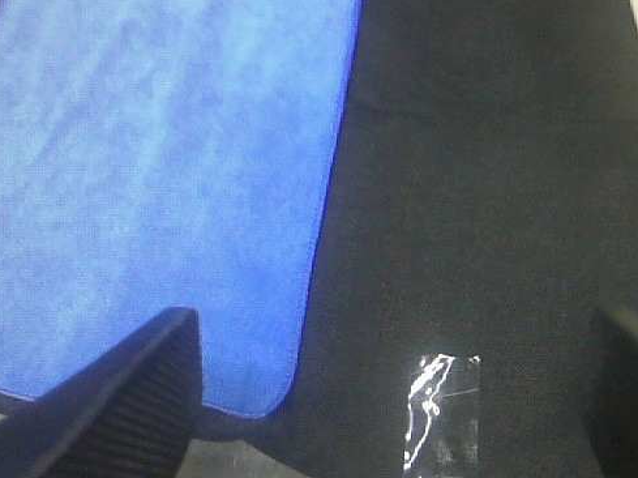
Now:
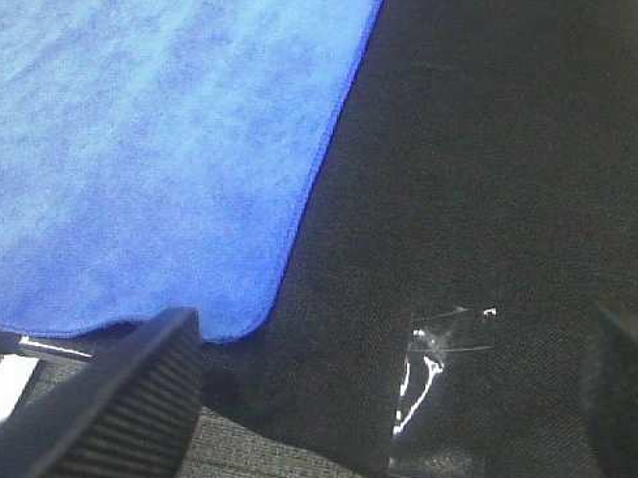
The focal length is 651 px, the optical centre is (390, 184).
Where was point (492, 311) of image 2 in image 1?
[476, 358]
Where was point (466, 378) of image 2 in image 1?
[459, 418]
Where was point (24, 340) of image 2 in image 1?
hidden
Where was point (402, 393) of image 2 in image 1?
[408, 437]
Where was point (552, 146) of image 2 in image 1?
[523, 189]
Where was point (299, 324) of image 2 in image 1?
[319, 382]
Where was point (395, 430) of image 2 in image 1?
[405, 467]
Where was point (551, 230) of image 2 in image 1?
[523, 275]
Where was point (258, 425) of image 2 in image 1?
[298, 469]
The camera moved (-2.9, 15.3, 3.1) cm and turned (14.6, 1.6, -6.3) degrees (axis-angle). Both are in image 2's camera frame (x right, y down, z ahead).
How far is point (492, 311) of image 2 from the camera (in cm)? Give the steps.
Same point in image 1: (476, 358)
Lens distortion: small
With the camera's turn undone = (476, 358) rotated by (-14.6, -1.6, 6.3) degrees = (435, 561)
Disparity in y = 561 - 311 = 250 px
Pixels from centre = 561 - 184 = 377 px
Depth = (focal length × move down - pixels from centre × move ahead) / disparity = (651 × 15.3 - 377 × 3.1) / 250 = (9960.3 - 1168.7) / 250 = 8791.6 / 250 = 35.2 cm
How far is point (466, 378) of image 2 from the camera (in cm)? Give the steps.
Same point in image 1: (459, 418)
Lens distortion: small
With the camera's turn undone = (459, 418) rotated by (-14.6, -1.6, 6.3) degrees = (409, 635)
Disparity in y = 635 - 378 = 257 px
Pixels from centre = 635 - 184 = 451 px
Depth = (focal length × move down - pixels from centre × move ahead) / disparity = (651 × 15.3 - 451 × 3.1) / 257 = (9960.3 - 1398.1) / 257 = 8562.2 / 257 = 33.3 cm
